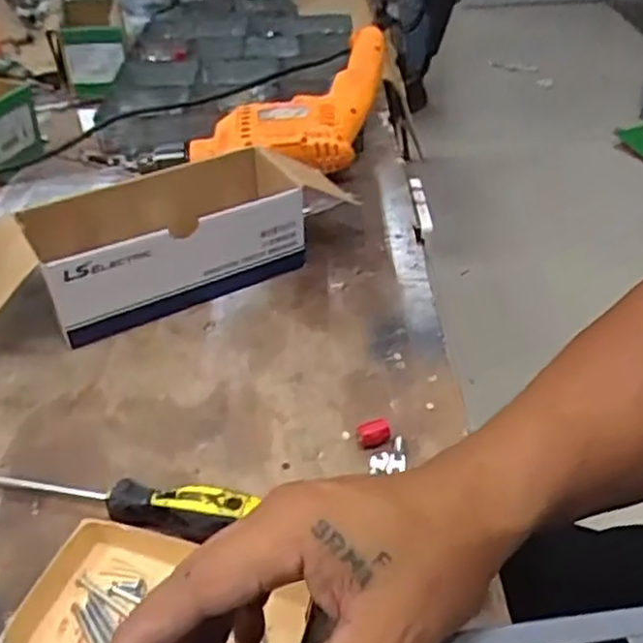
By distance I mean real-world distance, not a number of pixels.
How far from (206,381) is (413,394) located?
0.511ft

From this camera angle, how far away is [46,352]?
571 mm

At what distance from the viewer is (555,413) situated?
34.5 cm

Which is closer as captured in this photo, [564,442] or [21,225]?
[564,442]

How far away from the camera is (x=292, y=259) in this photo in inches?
25.79

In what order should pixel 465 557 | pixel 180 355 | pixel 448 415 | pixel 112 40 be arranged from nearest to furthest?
pixel 465 557, pixel 448 415, pixel 180 355, pixel 112 40

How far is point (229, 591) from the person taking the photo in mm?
259

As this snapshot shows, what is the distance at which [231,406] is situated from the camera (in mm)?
528

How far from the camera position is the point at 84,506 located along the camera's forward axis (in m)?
0.454

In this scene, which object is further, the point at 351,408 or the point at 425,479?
the point at 351,408

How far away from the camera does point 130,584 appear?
1.352ft

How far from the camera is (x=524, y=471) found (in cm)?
30.7

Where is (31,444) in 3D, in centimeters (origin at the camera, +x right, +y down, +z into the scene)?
(-20.2, 8.6, 50.5)

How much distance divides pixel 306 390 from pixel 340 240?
0.209m

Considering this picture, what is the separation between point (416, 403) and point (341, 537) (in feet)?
0.882

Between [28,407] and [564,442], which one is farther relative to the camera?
[28,407]

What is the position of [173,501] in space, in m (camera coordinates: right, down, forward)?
(-0.088, 0.107, 0.429)

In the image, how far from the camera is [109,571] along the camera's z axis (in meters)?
0.425

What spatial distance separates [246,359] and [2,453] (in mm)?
187

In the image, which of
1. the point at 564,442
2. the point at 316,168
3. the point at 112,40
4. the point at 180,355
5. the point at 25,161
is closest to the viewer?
the point at 564,442

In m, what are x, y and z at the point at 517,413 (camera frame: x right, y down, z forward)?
(0.098, 0.046, 0.356)

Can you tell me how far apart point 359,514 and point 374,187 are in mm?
557

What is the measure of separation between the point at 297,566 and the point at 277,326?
35.2 cm
